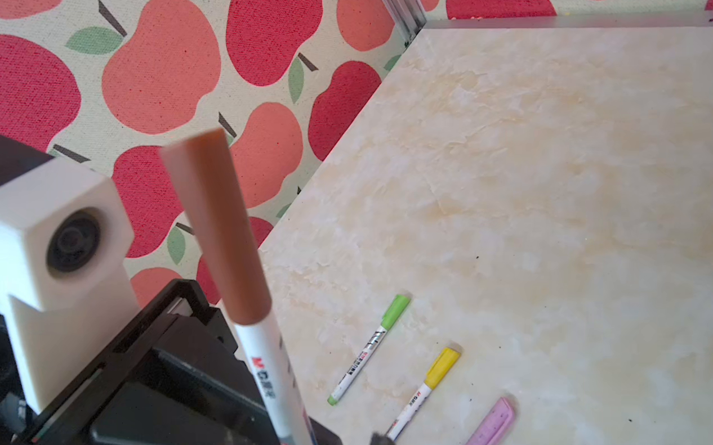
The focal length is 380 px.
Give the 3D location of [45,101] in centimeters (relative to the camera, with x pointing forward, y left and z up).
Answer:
(44.7, 40.9, 14.9)

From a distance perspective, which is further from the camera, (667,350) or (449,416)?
(449,416)

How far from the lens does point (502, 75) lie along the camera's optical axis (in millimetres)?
533

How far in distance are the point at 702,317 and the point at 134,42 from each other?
0.649 metres

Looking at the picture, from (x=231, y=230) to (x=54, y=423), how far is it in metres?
0.107

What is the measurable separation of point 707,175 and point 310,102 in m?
0.521

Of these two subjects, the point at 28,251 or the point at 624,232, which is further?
the point at 624,232

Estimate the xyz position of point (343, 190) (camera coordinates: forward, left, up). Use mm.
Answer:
(595, 25, 46)

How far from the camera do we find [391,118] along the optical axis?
61.4 centimetres

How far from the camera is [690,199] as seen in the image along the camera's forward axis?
347mm

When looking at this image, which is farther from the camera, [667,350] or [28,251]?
[667,350]

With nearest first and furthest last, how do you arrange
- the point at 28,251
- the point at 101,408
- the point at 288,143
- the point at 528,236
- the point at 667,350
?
1. the point at 28,251
2. the point at 101,408
3. the point at 667,350
4. the point at 528,236
5. the point at 288,143

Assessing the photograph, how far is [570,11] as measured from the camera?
54.3 centimetres

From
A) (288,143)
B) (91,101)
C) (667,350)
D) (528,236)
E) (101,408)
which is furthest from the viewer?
(288,143)

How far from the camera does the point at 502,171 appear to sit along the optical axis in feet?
1.493

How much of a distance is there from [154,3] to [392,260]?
17.83 inches

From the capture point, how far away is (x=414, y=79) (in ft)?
2.075

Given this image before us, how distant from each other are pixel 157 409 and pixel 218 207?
0.295ft

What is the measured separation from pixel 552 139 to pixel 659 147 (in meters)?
0.088

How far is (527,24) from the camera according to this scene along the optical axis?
563 millimetres

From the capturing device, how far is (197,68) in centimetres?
55.0

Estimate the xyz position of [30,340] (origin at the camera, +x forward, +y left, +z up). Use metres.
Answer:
(0.104, 0.103, -0.035)

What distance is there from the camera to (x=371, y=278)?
478 millimetres
